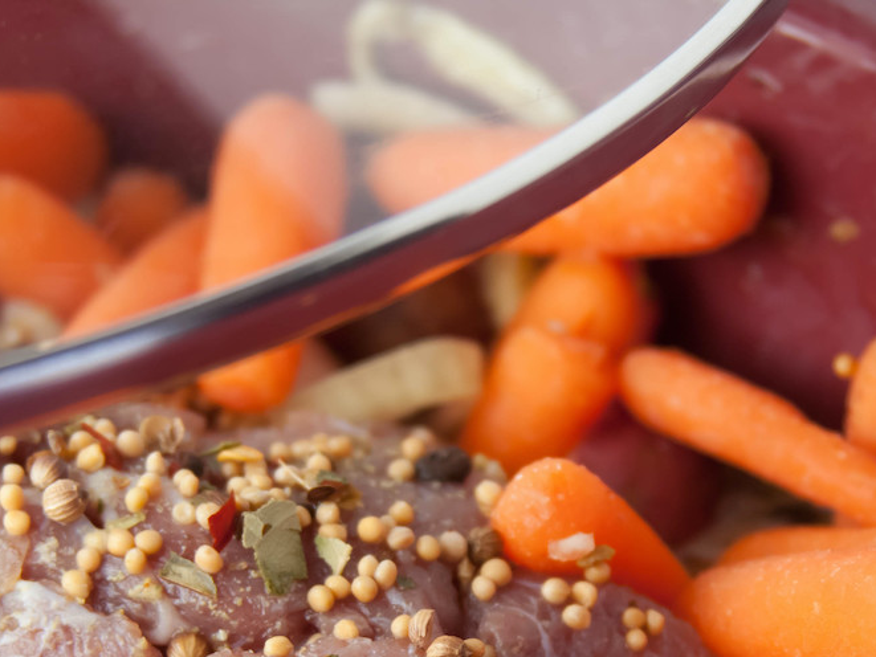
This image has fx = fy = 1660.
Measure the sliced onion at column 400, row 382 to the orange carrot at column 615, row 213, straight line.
1.6 inches
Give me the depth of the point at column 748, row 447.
9.4 inches
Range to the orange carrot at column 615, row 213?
9.4 inches
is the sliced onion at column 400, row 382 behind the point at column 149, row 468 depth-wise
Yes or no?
yes
